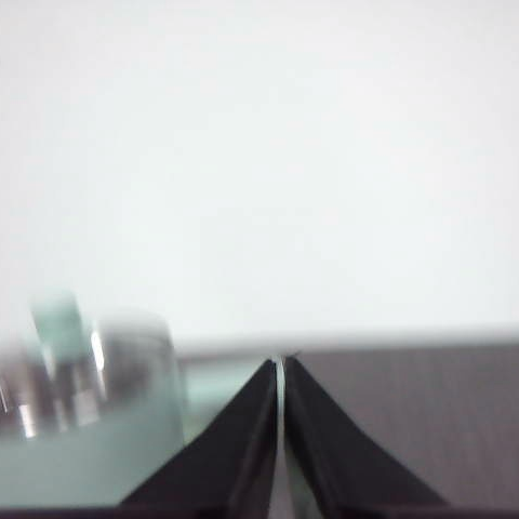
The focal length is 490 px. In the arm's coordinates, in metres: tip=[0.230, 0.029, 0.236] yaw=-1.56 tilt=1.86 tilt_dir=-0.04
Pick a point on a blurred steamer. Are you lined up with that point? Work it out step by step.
Blurred steamer: at (58, 427)
Where the gripper would land if lowered straight down: below the image
Offset right in the image ≈ -0.140 m
Offset up in the image ≈ 0.168 m
Image right, in the arm's axes = (cos(yaw), sin(yaw)) = (cos(-1.56), sin(-1.56)) = (0.011, -1.000)
Image up, in the arm's axes = (-sin(yaw), cos(yaw)) = (1.000, 0.011)
Move = offset right · image right + offset up · image up = -0.140 · (0.011, -1.000) + 0.168 · (1.000, 0.011) = (0.166, 0.142) m
New position = tip + move = (0.230, 0.029) + (0.166, 0.142) = (0.396, 0.171) m
Distance to move = √(0.166² + 0.142²) = 0.218 m
Lined up (within 0.02 m)? 0.218 ≥ 0.02, so no
